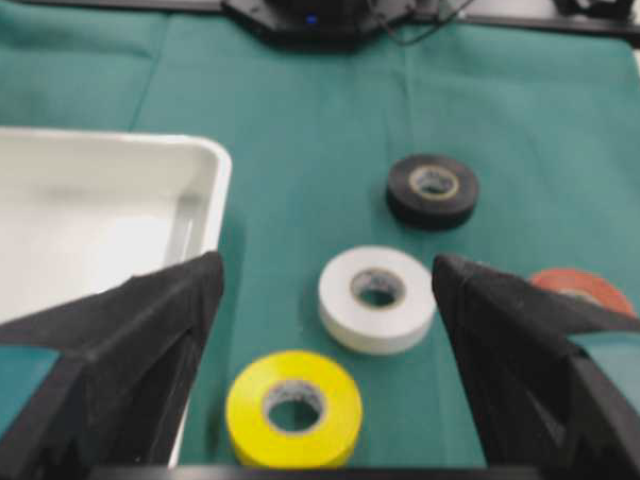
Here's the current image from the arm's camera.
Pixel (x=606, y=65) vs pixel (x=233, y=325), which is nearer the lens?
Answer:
pixel (x=233, y=325)
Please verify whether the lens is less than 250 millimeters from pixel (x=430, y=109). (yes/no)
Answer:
No
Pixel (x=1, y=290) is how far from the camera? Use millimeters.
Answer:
437
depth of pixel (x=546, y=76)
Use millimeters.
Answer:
674
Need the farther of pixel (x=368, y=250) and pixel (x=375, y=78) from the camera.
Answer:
pixel (x=375, y=78)
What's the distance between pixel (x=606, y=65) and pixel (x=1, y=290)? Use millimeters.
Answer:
605
